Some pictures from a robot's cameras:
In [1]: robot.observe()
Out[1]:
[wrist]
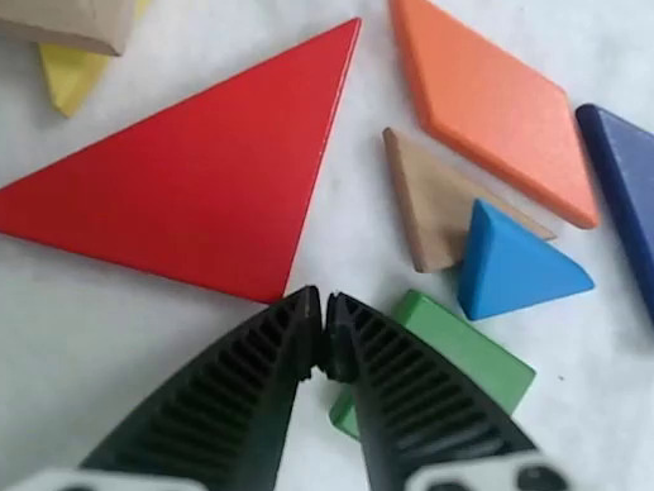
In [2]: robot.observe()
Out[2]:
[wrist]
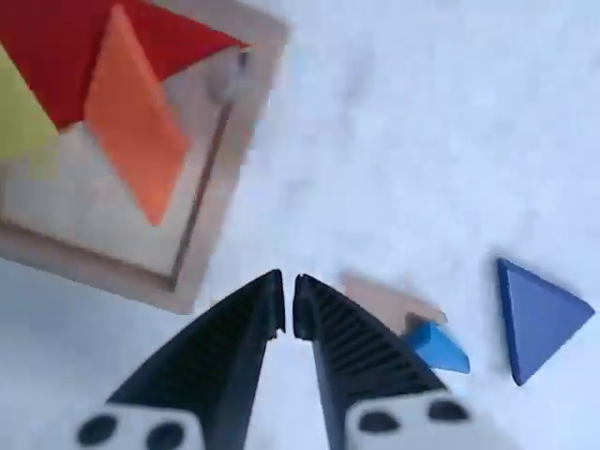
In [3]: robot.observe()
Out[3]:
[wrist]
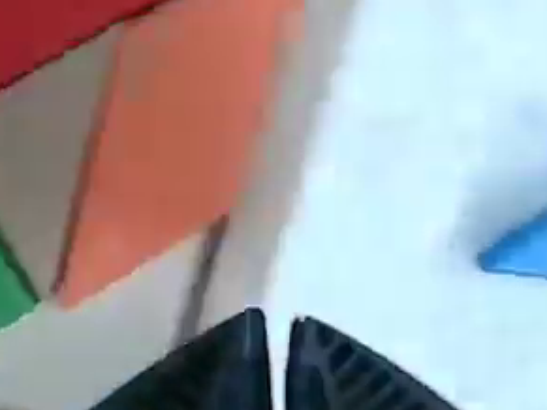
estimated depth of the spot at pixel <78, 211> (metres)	0.14
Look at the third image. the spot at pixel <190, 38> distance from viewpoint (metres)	0.14
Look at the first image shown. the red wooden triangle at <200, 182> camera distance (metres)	0.12
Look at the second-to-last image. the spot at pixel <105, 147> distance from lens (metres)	0.15
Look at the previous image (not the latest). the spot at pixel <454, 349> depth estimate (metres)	0.18
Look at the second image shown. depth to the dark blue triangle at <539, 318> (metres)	0.17
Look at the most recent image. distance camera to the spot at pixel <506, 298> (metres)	0.15
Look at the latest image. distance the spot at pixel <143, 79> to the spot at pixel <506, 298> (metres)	0.08
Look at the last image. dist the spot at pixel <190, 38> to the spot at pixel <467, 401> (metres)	0.08
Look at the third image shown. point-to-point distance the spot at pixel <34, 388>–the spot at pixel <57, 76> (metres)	0.06
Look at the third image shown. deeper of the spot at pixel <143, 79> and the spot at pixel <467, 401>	spot at pixel <467, 401>
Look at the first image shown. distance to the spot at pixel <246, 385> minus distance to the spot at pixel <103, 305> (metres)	-0.03
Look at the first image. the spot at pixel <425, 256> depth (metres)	0.13
